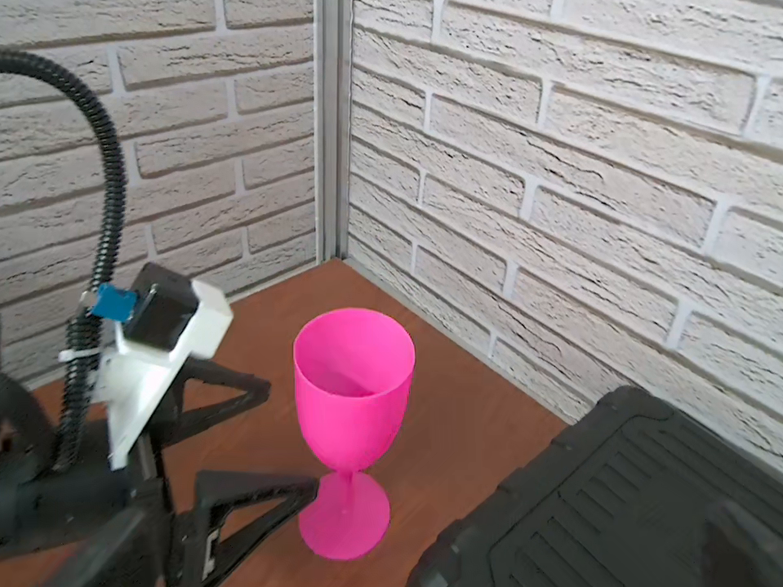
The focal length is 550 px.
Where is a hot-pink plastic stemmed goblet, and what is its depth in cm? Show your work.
Pixel: (355, 344)
Opposite edges: (354, 309), (354, 558)
Size in the image = 558 - 309 = 249 px
Real size ≈ 18.4 cm
Depth = focal length * real size / size in the image = 550 * 18.4 / 249 = 40.6 cm
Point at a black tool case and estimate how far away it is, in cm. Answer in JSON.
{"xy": [562, 575], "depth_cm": 34.8}
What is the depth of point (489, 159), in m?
0.602
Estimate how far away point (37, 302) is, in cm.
58.3
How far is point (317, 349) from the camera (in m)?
0.415
